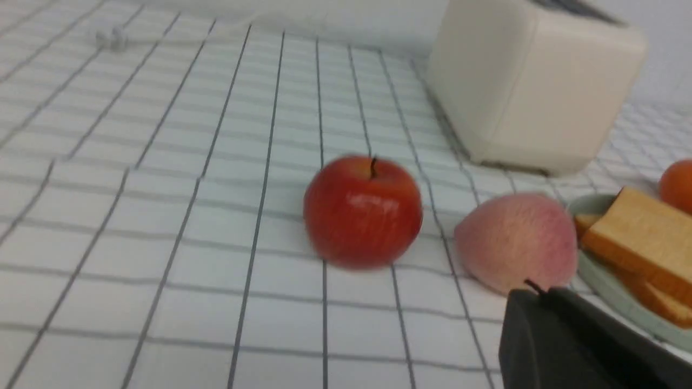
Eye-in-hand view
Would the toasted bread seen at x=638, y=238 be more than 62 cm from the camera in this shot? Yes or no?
no

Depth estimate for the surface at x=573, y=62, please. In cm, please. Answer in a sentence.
The scene depth at the surface at x=573, y=62 is 42 cm.

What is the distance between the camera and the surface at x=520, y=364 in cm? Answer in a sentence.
Measured from the camera, the surface at x=520, y=364 is 10 cm away.

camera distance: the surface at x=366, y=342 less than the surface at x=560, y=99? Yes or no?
yes

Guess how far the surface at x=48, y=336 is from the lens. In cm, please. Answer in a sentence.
The surface at x=48, y=336 is at a depth of 22 cm.

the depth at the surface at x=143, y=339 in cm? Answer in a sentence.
In this image, the depth of the surface at x=143, y=339 is roughly 24 cm.

